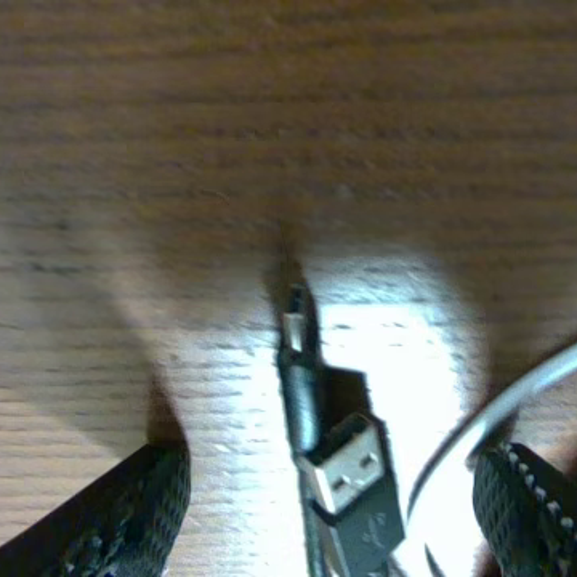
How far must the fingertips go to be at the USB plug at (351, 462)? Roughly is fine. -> The USB plug at (351, 462) is 0.01 m away.
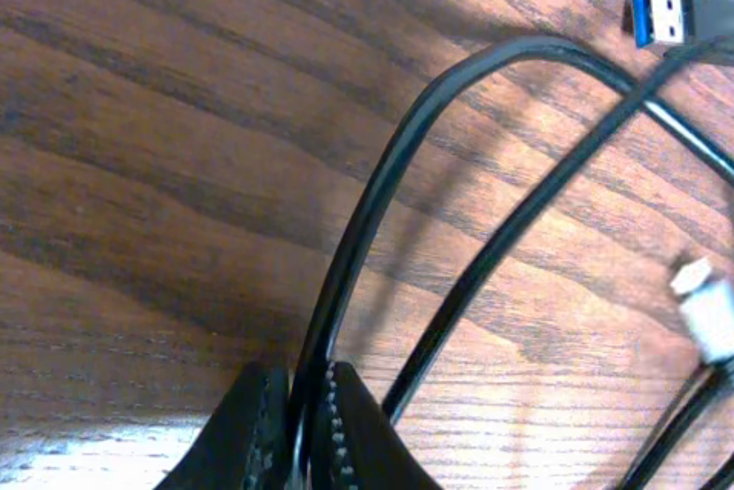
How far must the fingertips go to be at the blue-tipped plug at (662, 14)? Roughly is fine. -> The blue-tipped plug at (662, 14) is 0.12 m away.
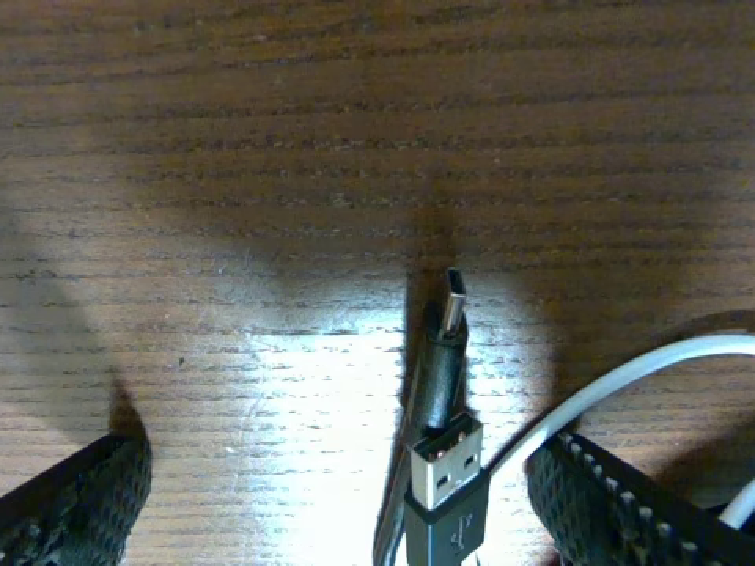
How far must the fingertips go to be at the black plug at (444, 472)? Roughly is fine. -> The black plug at (444, 472) is 0.02 m away.
